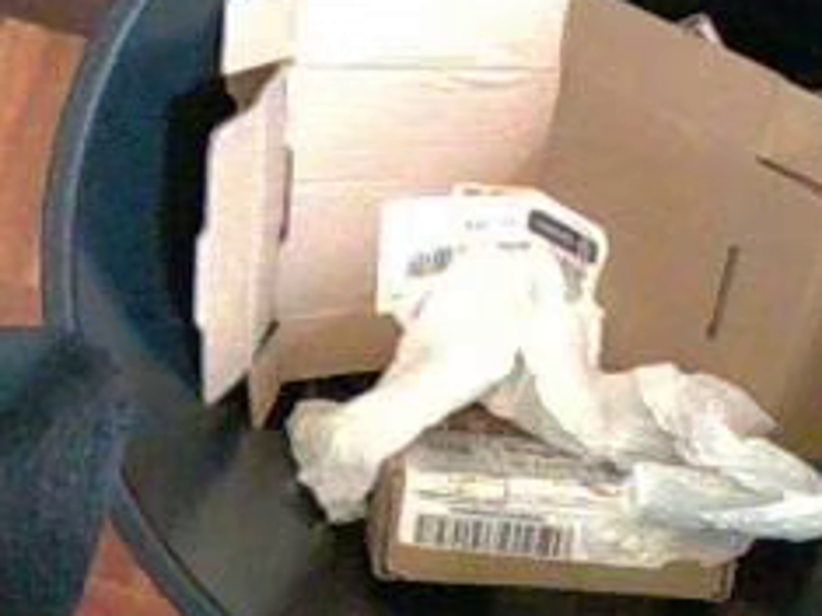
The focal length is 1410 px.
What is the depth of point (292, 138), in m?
0.51
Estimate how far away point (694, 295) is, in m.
0.50
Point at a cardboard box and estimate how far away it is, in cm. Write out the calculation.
Pixel: (473, 509)
Opposite edges: (548, 586), (556, 453)
Span in pixels = sqrt((556 - 548)^2 + (586 - 453)^2) = 133 px
Real span ≈ 4.7 cm
Depth = focal length * real span / span in pixels = 1410 * 4.7 / 133 = 49.8 cm
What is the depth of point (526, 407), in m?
0.52
